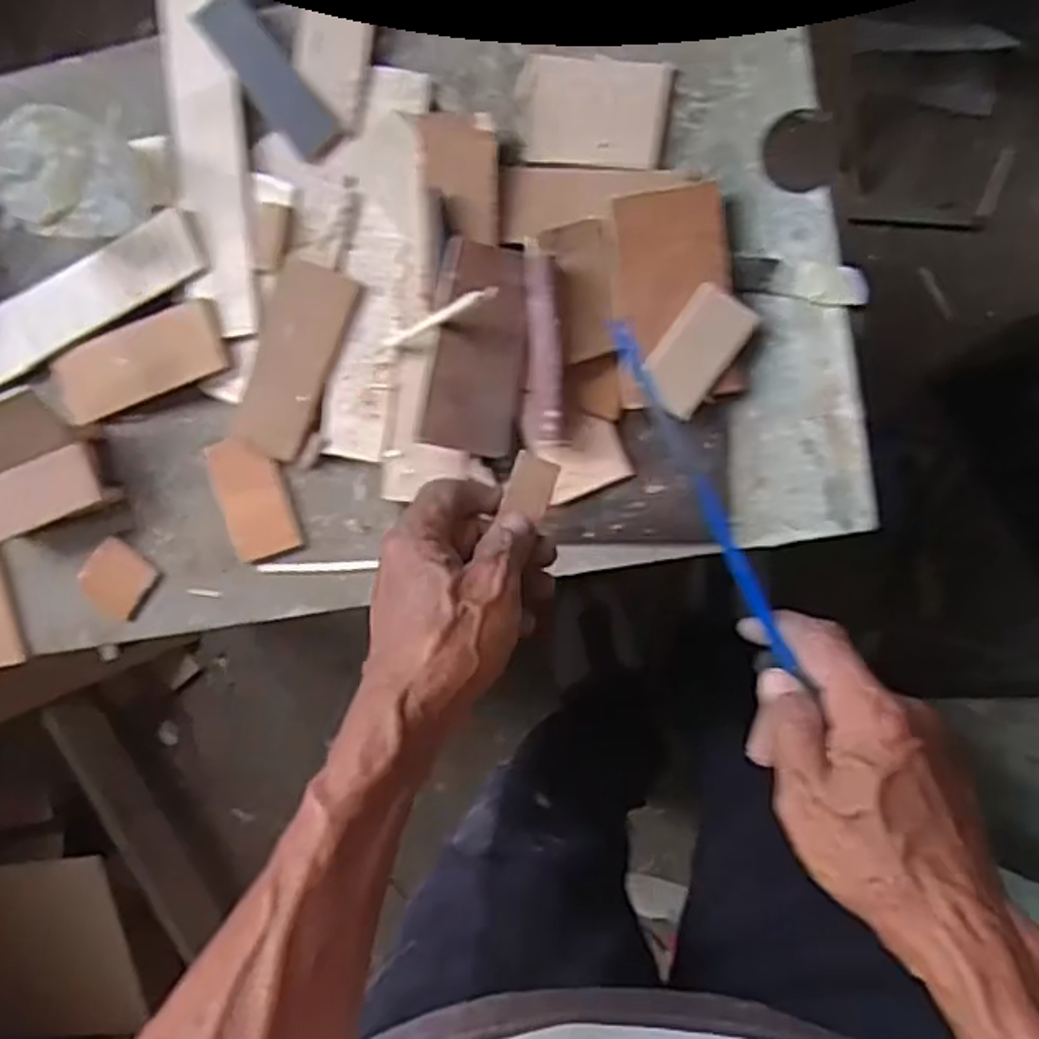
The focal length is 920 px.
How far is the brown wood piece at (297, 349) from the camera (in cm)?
53.5
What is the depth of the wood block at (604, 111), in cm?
50.2
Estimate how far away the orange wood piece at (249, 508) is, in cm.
55.0
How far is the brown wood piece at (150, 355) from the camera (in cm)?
54.3
